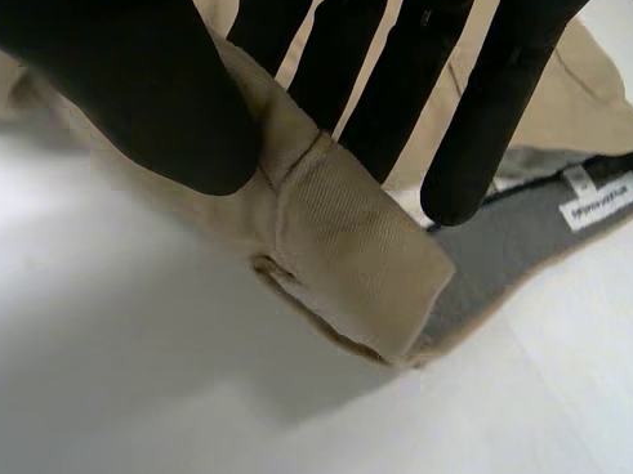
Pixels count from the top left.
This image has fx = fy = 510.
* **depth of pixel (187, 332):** 17 cm
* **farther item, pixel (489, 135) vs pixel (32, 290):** Pixel (32, 290)
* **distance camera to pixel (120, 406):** 15 cm
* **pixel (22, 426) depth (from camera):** 14 cm
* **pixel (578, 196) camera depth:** 31 cm
